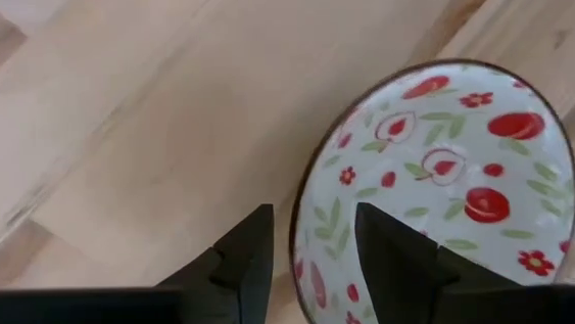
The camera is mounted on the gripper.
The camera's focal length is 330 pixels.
Prompt: What is the distance between the camera and the spot at (54, 170)? I need it in cm. Return JSON.
Response: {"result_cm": 13.2}

Prompt: the depth at the spot at (236, 249)? I need it in cm. Return JSON.
Response: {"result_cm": 7.1}

Prompt: Estimate depth: the spot at (143, 136). I need it in cm. Return JSON.
Response: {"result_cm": 13.9}

Prompt: need distance the spot at (54, 170) to the spot at (431, 228)
I need it in cm. Return JSON.
Response: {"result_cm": 17.3}

